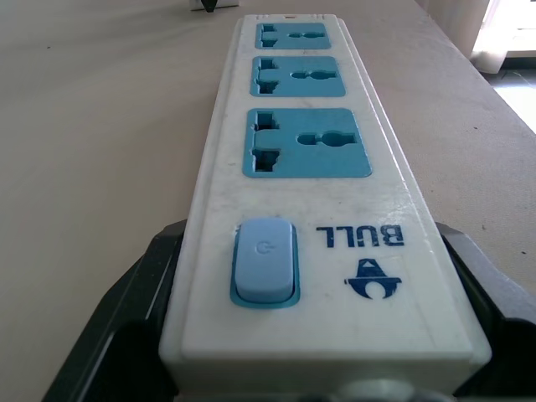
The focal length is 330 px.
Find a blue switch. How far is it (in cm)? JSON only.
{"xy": [265, 264], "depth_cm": 6.2}
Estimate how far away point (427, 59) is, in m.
0.216
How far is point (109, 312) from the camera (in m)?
0.060
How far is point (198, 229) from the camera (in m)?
0.072
